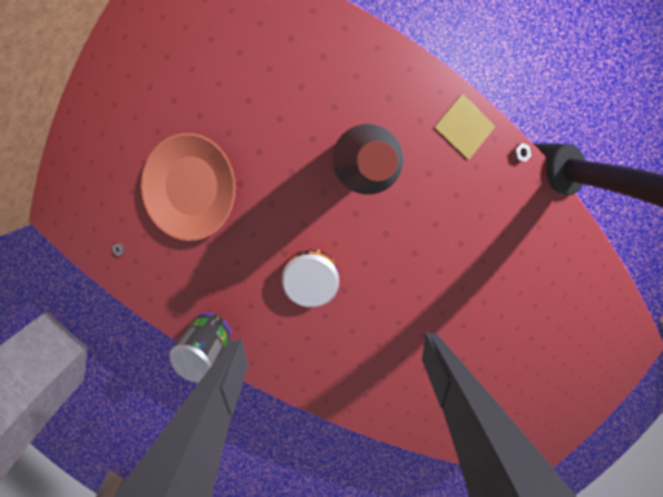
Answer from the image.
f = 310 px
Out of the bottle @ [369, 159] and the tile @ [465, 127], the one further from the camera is the tile.
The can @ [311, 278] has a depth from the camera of 45 cm.
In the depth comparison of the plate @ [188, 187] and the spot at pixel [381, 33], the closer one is the spot at pixel [381, 33].
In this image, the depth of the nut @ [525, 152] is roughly 41 cm.
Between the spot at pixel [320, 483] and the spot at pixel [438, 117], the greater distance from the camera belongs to the spot at pixel [320, 483].
